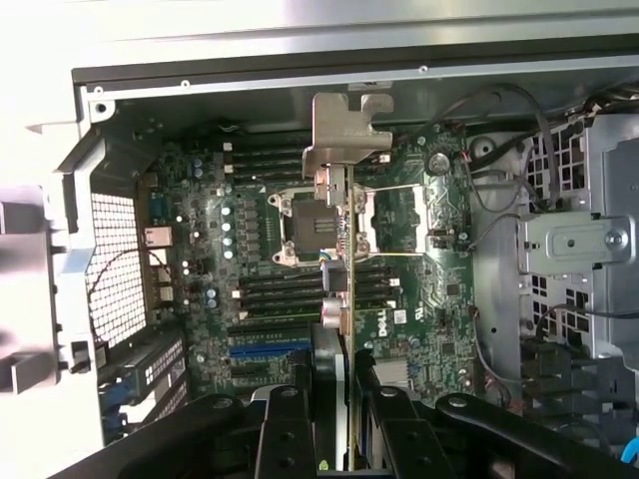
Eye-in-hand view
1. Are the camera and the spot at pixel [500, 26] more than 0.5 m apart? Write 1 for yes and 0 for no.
0
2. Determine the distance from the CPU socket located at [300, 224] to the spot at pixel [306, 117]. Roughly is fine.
0.10 m.
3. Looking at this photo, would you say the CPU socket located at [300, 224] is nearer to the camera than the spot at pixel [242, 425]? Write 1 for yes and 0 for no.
0
